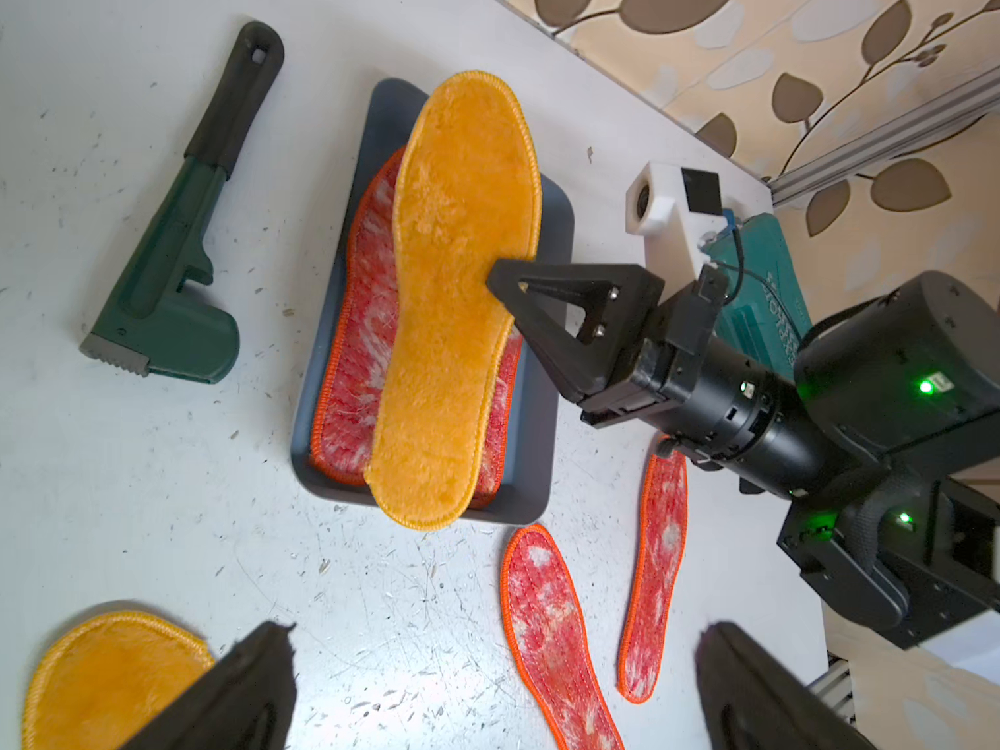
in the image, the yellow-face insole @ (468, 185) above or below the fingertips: above
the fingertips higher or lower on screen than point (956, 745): higher
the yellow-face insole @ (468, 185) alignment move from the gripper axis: left by 0.6 inches, up by 2.9 inches
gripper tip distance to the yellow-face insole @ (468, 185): 8.3 inches
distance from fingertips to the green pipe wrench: 9.2 inches
